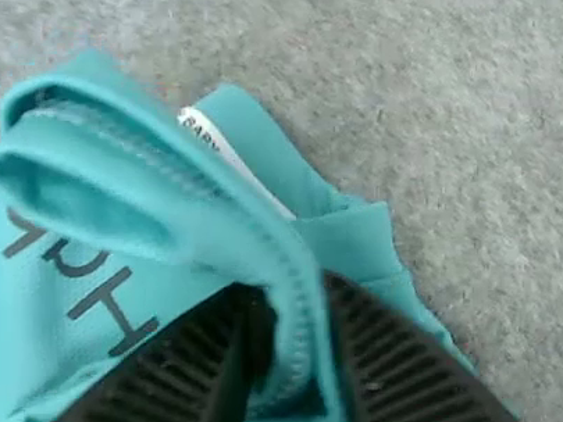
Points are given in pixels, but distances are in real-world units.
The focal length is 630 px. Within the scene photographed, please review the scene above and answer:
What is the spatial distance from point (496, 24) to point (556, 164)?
0.058 meters

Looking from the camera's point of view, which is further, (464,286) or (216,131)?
(464,286)

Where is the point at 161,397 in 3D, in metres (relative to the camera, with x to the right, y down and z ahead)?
(-0.017, 0.027, 0.094)

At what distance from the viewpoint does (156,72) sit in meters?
0.202

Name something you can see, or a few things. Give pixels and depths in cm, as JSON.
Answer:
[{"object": "teal shirt", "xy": [46, 245], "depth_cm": 15.9}]

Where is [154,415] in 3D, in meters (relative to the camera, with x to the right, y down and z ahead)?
(-0.017, 0.028, 0.090)

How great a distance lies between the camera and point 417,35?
0.224m

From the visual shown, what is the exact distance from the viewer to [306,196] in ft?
0.587

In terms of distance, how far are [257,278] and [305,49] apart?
11.1 cm

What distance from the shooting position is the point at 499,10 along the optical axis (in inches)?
9.20

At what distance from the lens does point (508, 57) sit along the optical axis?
0.227m

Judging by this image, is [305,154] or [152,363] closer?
[152,363]

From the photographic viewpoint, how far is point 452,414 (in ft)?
0.289

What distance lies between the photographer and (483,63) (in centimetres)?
22.5

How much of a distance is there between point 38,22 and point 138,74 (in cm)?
3.5

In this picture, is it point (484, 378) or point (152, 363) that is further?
point (484, 378)

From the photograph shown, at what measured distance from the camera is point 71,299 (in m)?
0.157

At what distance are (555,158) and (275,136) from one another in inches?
4.08
